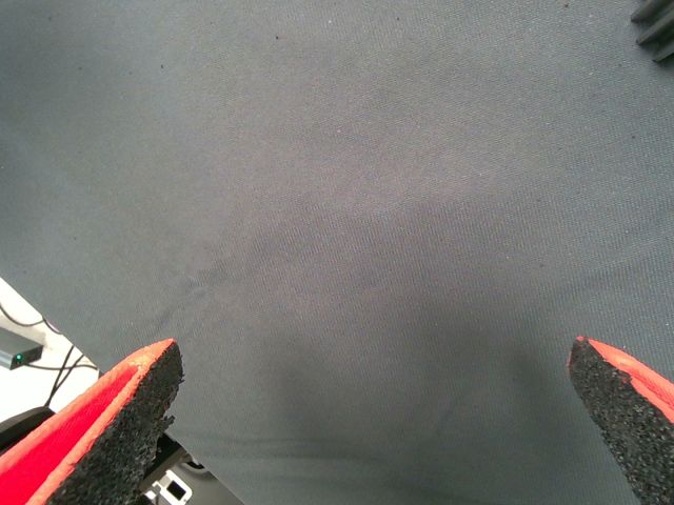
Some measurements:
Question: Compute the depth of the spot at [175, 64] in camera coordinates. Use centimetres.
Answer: ~16.5 cm

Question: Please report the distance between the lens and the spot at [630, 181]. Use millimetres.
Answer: ~142 mm

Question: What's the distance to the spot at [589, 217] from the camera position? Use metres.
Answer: ~0.145 m

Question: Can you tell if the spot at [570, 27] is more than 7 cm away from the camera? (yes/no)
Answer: yes

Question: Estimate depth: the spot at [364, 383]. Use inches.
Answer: ~6.5 in

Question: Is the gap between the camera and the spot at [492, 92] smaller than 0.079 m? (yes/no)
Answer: no

